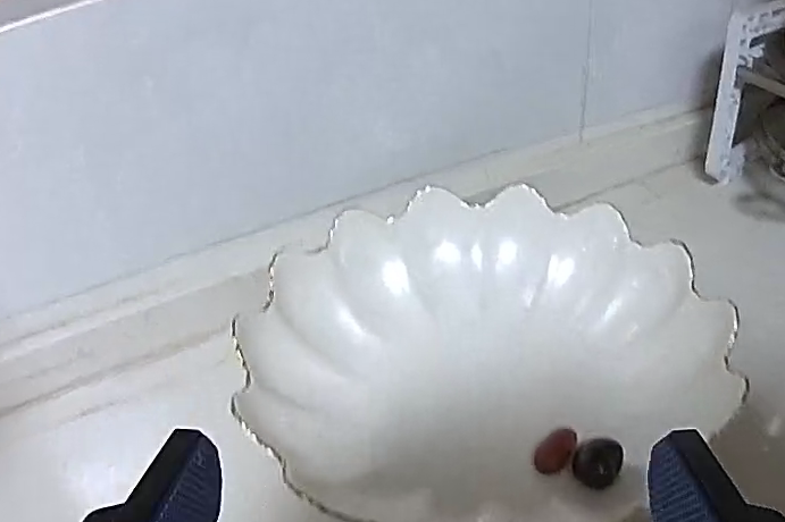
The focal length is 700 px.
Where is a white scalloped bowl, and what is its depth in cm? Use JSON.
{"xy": [414, 358], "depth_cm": 44.8}
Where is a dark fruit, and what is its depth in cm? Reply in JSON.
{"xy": [596, 465], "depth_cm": 34.7}
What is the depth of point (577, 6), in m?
0.51
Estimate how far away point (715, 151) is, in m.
0.58
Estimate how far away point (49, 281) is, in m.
0.41
